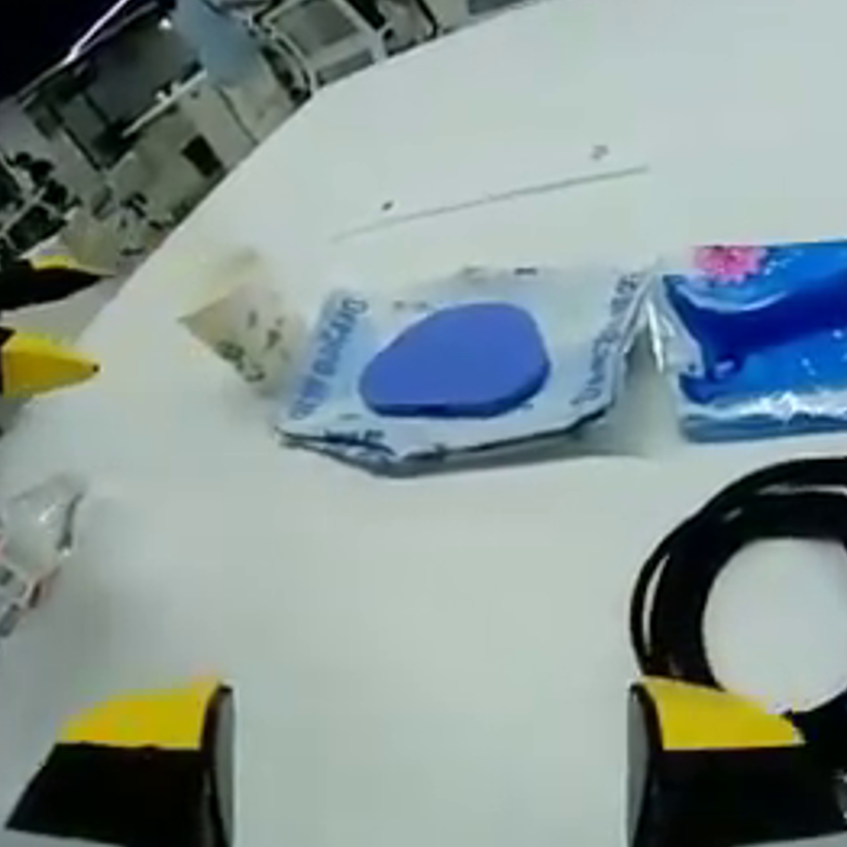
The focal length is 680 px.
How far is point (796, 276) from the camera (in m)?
0.24
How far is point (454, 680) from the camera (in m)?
0.23
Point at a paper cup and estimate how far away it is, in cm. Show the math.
Position in the image: (244, 321)
Edge pixels: (221, 356), (279, 291)
Span in pixels = sqrt((279 - 221)^2 + (356 - 291)^2) = 87 px
Real span: about 5.5 cm
Depth = focal length * real span / span in pixels = 680 * 5.5 / 87 = 43.0 cm
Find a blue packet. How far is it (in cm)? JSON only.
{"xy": [583, 308], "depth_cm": 32.9}
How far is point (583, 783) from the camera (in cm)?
17.9
